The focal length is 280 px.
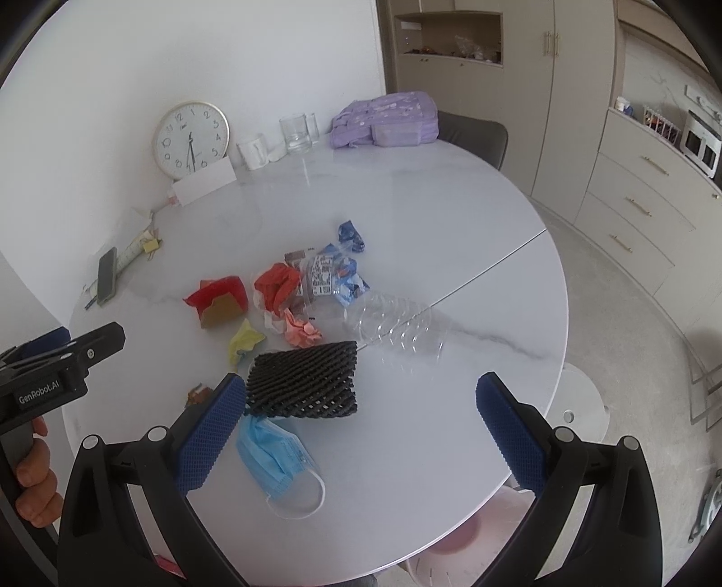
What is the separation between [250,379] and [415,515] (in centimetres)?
22.8

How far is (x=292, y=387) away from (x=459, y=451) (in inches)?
7.50

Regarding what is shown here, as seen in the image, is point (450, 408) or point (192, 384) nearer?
point (450, 408)

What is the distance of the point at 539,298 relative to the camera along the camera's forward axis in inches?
13.99

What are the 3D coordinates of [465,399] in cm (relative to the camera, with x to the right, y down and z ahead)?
(12.0, 11.6, 28.7)

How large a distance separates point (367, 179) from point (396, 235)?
8.71 inches

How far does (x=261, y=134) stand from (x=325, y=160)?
23.7 centimetres

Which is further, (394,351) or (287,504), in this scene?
(394,351)

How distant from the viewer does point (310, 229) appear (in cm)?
50.8

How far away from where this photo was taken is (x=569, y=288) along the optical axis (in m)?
1.228

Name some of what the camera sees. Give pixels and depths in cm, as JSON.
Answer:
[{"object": "table", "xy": [451, 216], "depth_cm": 48.9}, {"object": "blue mask", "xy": [275, 455], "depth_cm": 24.7}]

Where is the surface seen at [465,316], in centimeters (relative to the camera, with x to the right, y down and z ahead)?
(14.1, 2.5, 35.5)

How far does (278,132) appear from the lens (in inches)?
29.44

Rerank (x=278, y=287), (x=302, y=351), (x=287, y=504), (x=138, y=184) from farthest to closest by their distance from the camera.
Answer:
(x=138, y=184)
(x=278, y=287)
(x=302, y=351)
(x=287, y=504)

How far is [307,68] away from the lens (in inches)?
26.54

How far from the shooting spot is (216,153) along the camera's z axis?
67.4cm

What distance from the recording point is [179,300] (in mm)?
440

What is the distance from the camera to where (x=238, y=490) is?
244mm
